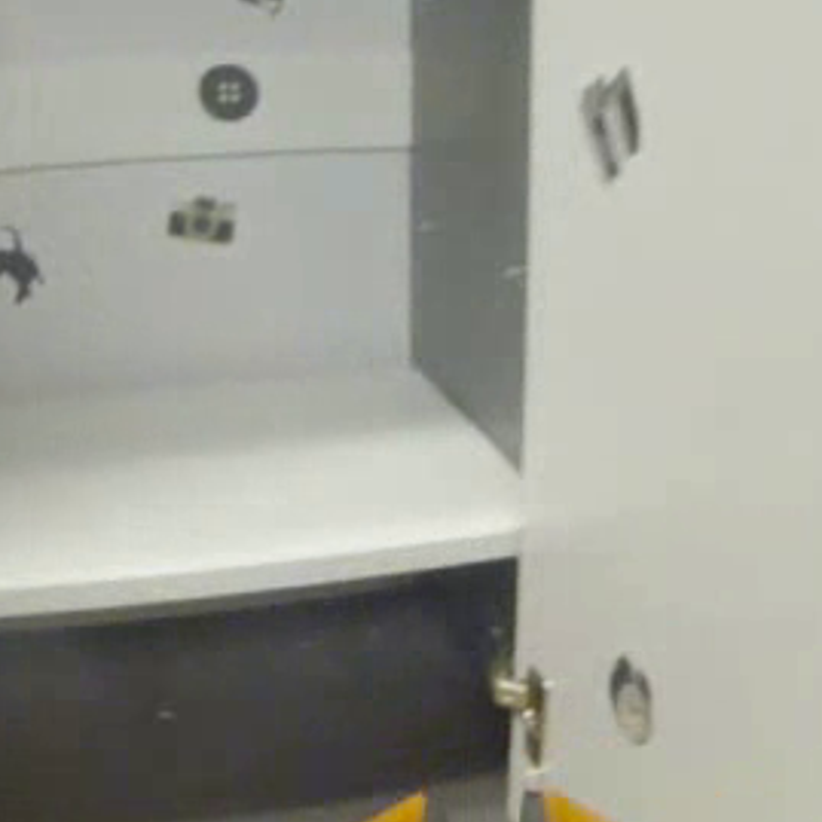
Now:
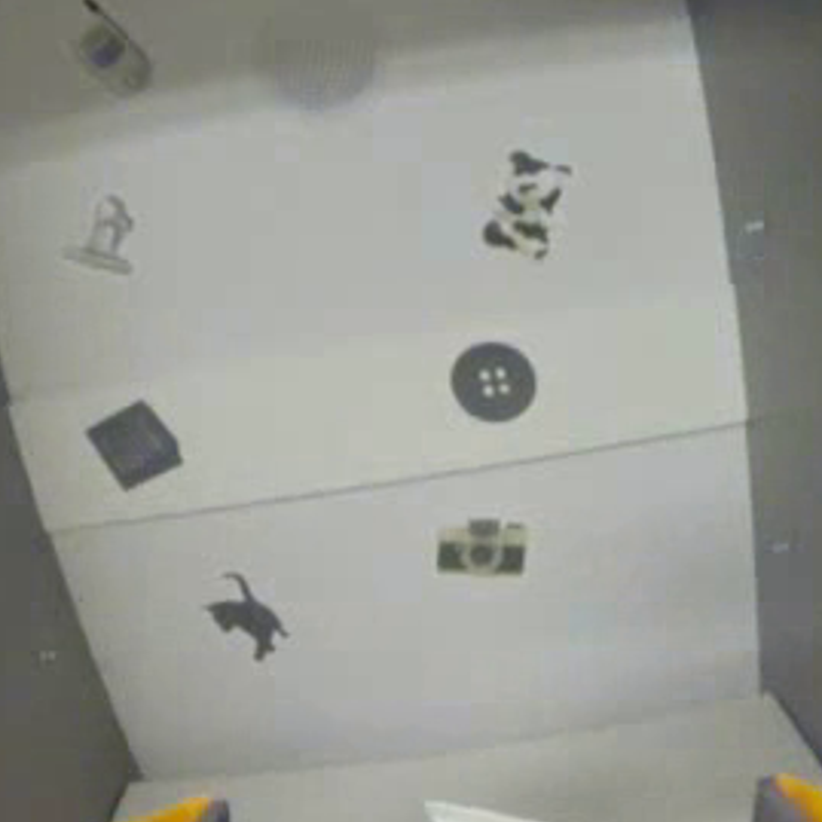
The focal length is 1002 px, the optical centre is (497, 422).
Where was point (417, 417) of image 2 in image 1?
[168, 113]
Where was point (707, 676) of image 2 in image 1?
[362, 341]
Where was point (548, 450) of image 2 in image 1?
[261, 148]
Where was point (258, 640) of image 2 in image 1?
[19, 284]
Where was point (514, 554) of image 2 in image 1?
[226, 227]
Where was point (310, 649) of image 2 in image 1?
[58, 294]
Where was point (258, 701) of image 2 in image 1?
[11, 335]
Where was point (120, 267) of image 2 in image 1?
out of view
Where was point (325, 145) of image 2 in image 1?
out of view
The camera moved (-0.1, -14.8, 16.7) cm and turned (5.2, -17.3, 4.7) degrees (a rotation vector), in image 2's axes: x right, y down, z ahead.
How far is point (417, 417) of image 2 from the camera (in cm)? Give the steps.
In image 1: (168, 113)
Lens distortion: too large to triangulate
Depth by eye: about 45.6 cm
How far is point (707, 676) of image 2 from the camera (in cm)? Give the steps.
In image 1: (362, 341)
Lens distortion: too large to triangulate
Depth by eye: about 49.4 cm
